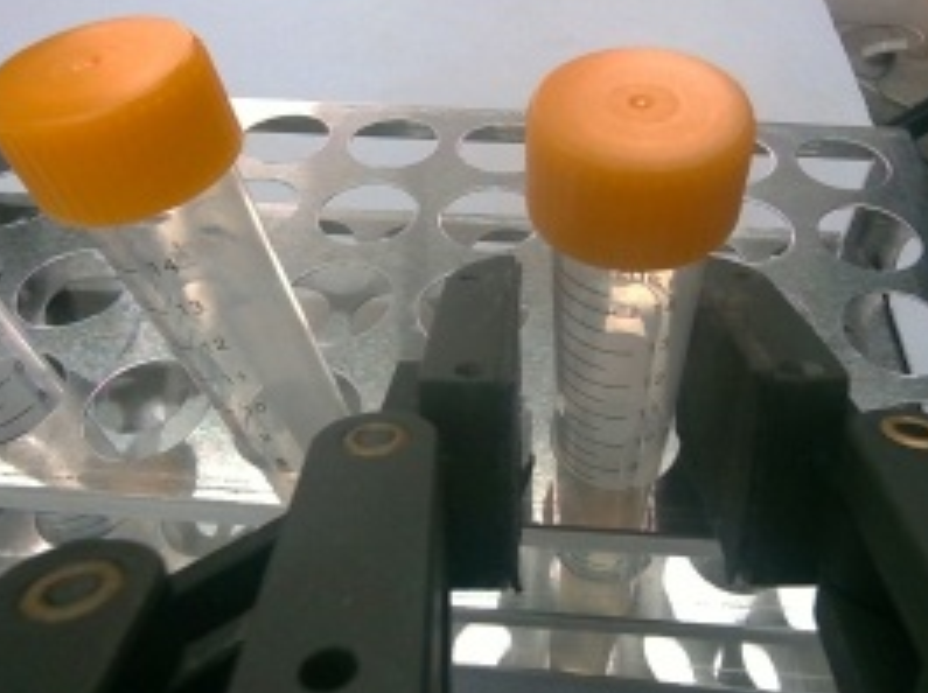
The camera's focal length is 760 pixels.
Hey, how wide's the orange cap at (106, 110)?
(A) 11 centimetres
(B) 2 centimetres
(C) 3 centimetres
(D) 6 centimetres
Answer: (B) 2 centimetres
